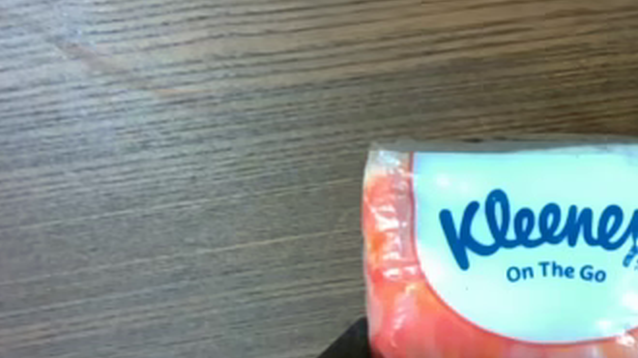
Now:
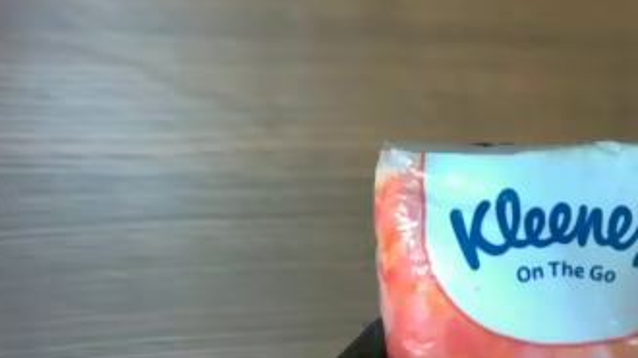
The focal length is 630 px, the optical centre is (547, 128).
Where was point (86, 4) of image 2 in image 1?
out of view
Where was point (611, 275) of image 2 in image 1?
moved
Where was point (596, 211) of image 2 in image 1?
moved
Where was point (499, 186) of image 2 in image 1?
moved
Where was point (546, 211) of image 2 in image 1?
moved
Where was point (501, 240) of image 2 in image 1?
moved
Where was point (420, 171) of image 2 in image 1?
moved
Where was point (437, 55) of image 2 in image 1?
out of view
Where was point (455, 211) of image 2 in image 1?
moved
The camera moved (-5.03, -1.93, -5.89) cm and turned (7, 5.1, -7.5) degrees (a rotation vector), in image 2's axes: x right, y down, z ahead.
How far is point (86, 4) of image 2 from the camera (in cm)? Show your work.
In image 1: out of view, so can't triangulate
Depth ~ 22.3 cm
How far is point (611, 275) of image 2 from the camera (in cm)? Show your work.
In image 1: it moved, so can't triangulate
Depth ~ 8.1 cm
